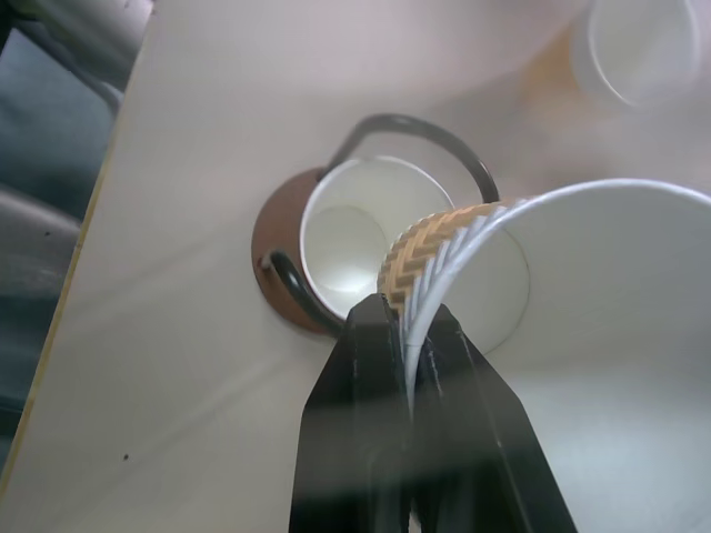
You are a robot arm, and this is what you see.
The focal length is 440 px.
How far is pixel (98, 491) from where the picture was taken? Answer in inches.
In camera coordinates, pixel (98, 491) has a depth of 9.4 inches.
Need depth of pixel (174, 227) from the camera. Answer in inches.
From where the picture was taken, pixel (174, 227) is about 9.9 inches away.
Range to pixel (332, 280)? Answer in inches.
Judging by eye, pixel (332, 280) is 10.6 inches from the camera.
Tell me which of pixel (201, 32) and pixel (524, 70) is more distant from the lens.
In terms of distance to the camera, between pixel (201, 32) and pixel (524, 70) the larger belongs to pixel (524, 70).
Is it more than 20 inches from the camera to pixel (190, 140)? True or false?
False.
Pixel (201, 32) to pixel (524, 70), how far? Answer in inches.
The straight-line distance between pixel (201, 32) and pixel (524, 70) is 8.4 inches.
